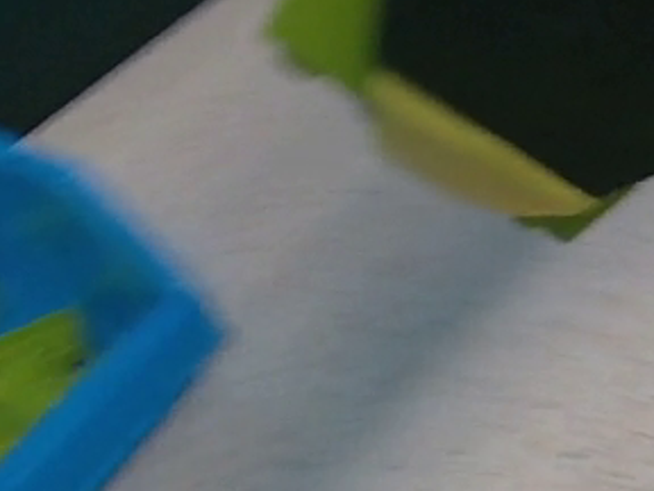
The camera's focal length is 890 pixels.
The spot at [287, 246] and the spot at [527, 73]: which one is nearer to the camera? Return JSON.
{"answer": "spot at [527, 73]"}
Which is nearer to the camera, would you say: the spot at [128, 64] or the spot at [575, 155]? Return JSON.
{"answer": "spot at [575, 155]"}
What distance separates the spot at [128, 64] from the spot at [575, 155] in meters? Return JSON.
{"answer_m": 0.585}
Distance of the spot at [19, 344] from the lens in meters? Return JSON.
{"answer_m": 0.456}
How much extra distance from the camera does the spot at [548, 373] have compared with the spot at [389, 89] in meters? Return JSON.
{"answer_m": 0.240}
